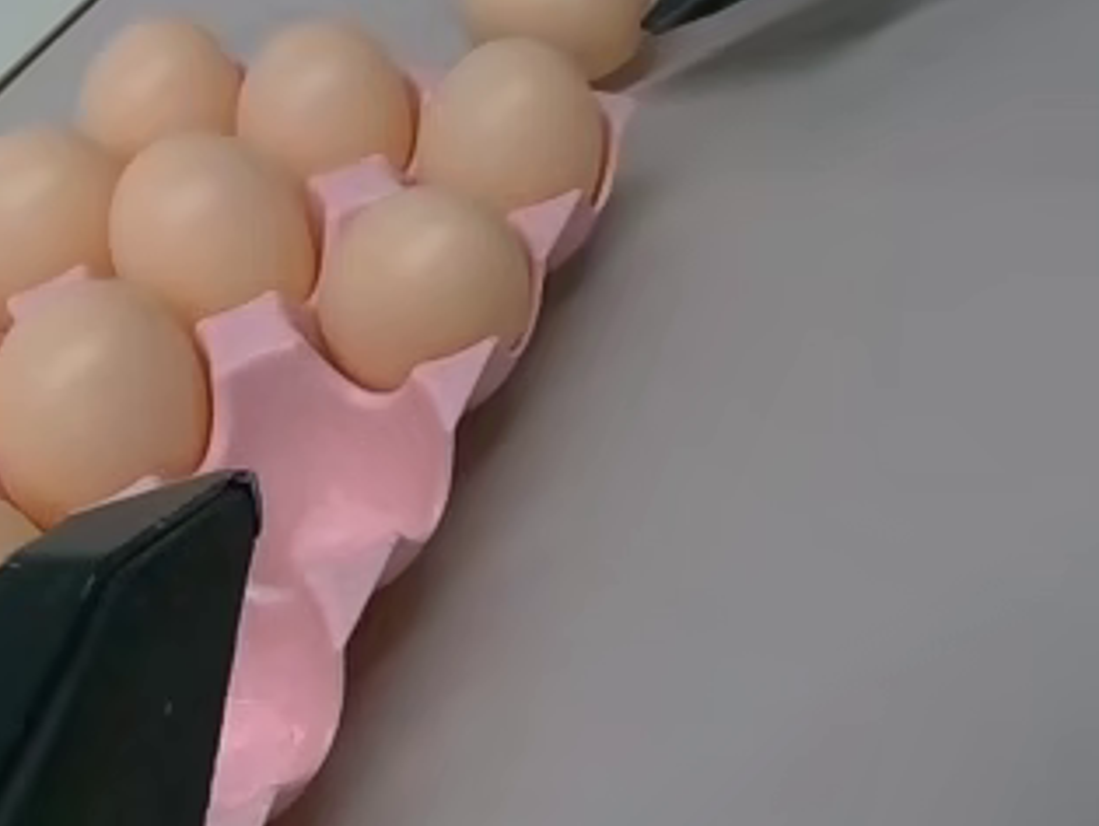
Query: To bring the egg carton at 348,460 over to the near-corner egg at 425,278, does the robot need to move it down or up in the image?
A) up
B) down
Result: A)
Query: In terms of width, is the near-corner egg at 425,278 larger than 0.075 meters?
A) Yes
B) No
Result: B)
